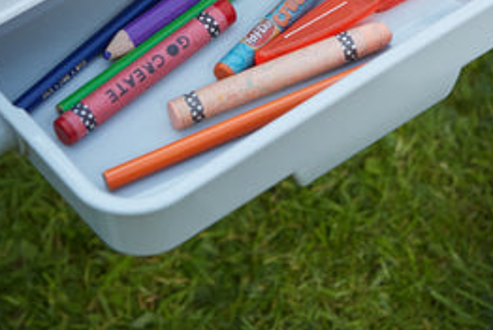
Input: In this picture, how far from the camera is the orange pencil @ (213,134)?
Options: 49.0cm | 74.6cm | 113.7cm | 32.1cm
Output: 74.6cm
